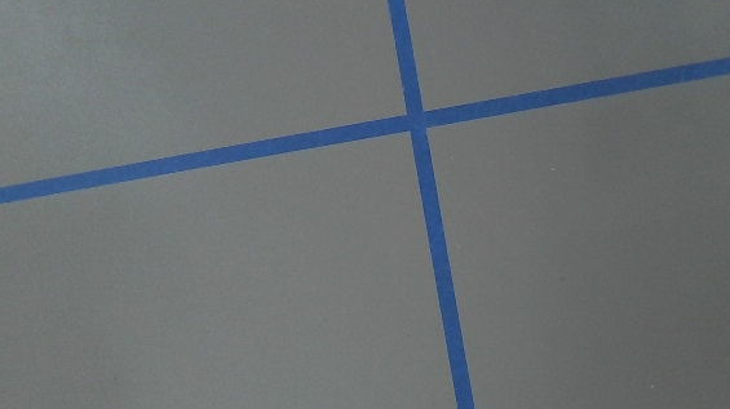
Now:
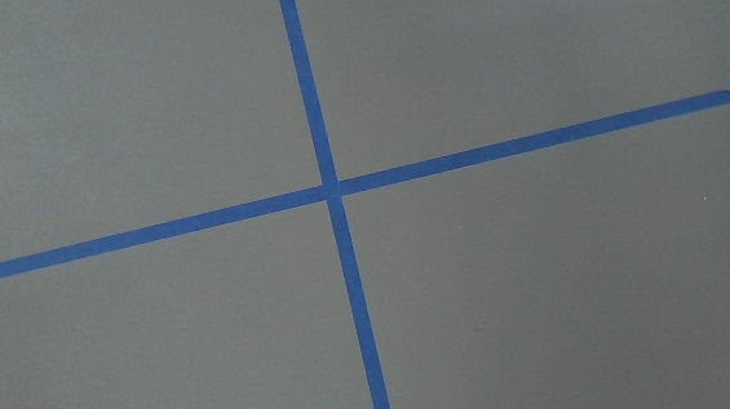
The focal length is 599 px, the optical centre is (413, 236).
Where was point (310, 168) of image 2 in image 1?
[395, 96]
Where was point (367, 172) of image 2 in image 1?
[455, 103]
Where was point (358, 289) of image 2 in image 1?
[438, 228]
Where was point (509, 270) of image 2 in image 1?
[601, 218]
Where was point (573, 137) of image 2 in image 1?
[682, 78]
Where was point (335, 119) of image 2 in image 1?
[424, 44]
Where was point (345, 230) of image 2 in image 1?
[428, 164]
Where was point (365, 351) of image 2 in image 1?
[441, 293]
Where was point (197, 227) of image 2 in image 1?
[272, 152]
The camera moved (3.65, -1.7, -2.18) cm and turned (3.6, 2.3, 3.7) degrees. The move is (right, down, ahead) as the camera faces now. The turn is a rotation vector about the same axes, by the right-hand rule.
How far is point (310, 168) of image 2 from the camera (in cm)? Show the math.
Same point in image 1: (395, 96)
Lens distortion: small
Without the rotation = (395, 96) rotated by (-3.6, -2.3, -3.7) degrees = (364, 137)
Shift in x = 364 - 310 = 54 px
Pixels from centre = 364 - 413 = -49 px
Depth = (focal length · move right - pixels from centre · move ahead) / shift = (599 · 3.65 - (-49) · (-2.18)) / 54 = (2186.35 - 106.82) / 54 = 2079.53 / 54 = 38.5 cm
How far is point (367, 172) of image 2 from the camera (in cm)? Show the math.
Same point in image 1: (455, 103)
Lens distortion: small
Without the rotation = (455, 103) rotated by (-3.6, -2.3, -3.7) degrees = (423, 141)
Shift in x = 423 - 367 = 56 px
Pixels from centre = 423 - 413 = 10 px
Depth = (focal length · move right - pixels from centre · move ahead) / shift = (599 · 3.65 - 10 · (-2.18)) / 56 = (2186.35 - (-21.8)) / 56 = 2208.15 / 56 = 39.4 cm
